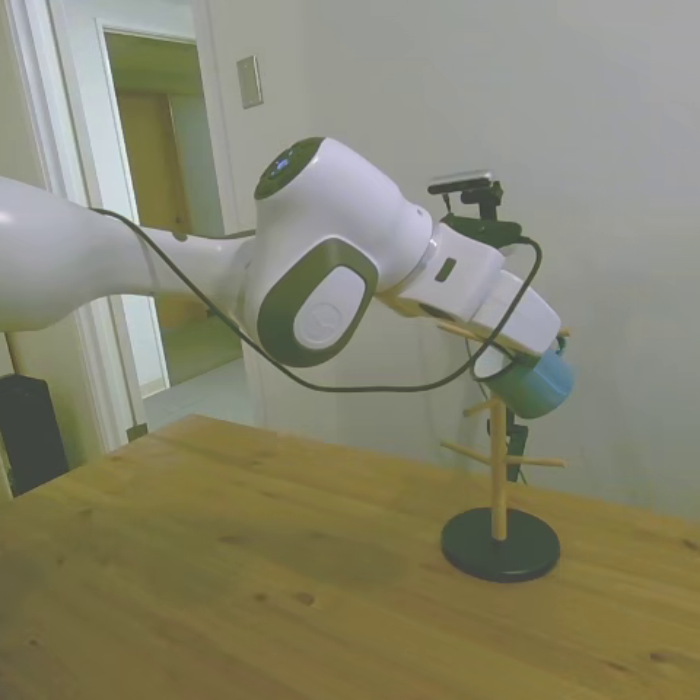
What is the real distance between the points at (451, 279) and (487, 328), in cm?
4.9
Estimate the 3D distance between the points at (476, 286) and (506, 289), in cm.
2.8
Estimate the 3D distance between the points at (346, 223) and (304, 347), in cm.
10.1
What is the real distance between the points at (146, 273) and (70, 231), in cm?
12.0
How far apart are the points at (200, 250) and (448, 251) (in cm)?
21.9
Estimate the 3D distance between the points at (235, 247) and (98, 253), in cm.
14.4
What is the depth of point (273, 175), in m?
0.45
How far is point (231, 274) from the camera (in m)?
0.52
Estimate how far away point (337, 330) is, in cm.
45.6
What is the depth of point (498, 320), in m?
0.46
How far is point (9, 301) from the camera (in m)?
0.37
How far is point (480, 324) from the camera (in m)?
0.46
